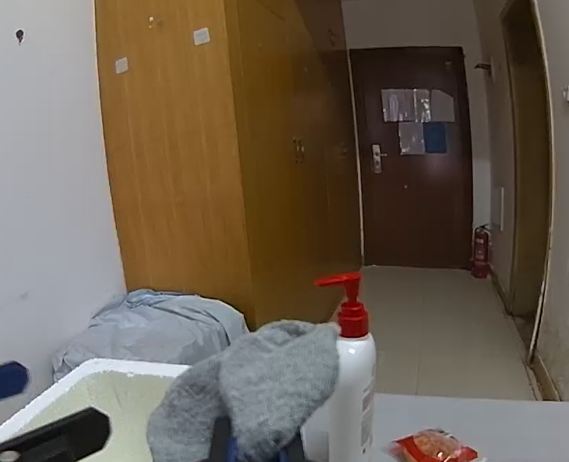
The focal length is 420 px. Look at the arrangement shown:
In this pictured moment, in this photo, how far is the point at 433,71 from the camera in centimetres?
339.0

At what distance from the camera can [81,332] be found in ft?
4.498

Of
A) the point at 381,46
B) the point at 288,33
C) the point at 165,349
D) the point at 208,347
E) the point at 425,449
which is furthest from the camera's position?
the point at 381,46

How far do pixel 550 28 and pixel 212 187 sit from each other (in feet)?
5.385

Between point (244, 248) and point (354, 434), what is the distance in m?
1.168

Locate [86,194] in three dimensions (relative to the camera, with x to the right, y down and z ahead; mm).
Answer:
(-747, -166, 1478)

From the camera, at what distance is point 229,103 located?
1.392m

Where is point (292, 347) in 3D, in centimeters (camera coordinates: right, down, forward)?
(0.3, 3.5, 12.3)

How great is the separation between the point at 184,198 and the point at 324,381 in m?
1.465

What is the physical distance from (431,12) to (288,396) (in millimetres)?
4039

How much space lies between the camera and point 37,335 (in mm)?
1201

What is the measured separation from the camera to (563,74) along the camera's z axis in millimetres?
1387

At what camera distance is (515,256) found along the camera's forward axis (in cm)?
243.3

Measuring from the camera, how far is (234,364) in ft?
0.398

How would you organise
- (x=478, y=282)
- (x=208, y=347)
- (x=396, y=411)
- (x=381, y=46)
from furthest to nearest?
(x=381, y=46) → (x=478, y=282) → (x=208, y=347) → (x=396, y=411)

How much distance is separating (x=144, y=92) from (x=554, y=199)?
1.820m

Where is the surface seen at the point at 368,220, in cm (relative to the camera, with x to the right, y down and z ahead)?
(76.5, -11.5, 381.6)

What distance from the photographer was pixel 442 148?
3489mm

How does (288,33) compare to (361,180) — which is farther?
(361,180)

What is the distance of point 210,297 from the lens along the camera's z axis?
61.54 inches

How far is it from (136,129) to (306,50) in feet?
4.062
